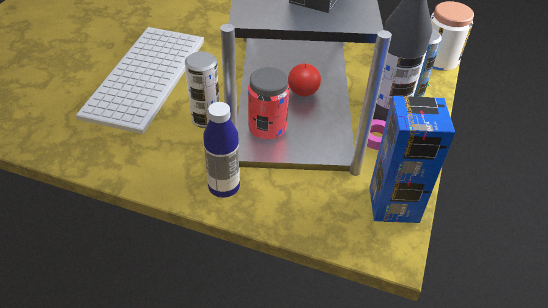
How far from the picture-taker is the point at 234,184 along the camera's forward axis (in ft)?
2.654

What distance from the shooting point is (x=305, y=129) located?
2.995 ft

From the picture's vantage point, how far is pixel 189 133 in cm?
91.8

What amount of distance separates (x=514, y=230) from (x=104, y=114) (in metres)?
1.278

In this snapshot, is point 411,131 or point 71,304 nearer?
point 411,131

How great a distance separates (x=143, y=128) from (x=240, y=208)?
0.241 meters

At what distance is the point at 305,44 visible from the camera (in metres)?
1.093

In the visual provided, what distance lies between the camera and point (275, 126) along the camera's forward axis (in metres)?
0.866

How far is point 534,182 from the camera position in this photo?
1733 millimetres

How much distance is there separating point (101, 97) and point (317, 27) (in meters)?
0.469

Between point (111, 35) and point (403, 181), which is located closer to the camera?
point (403, 181)

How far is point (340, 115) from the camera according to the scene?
94.0cm

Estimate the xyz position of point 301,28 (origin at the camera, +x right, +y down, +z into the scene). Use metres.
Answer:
(0.036, -0.164, 0.676)

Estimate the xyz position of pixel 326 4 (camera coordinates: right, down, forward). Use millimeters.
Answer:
(71, -201, 695)

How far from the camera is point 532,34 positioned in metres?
2.361

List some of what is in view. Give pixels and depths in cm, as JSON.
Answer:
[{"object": "can", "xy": [202, 85], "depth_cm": 85.3}, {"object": "keyboard", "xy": [140, 81], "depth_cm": 98.8}, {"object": "box", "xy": [410, 157], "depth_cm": 69.1}, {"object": "bottle", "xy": [221, 151], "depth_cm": 74.4}]

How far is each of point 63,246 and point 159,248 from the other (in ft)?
0.909
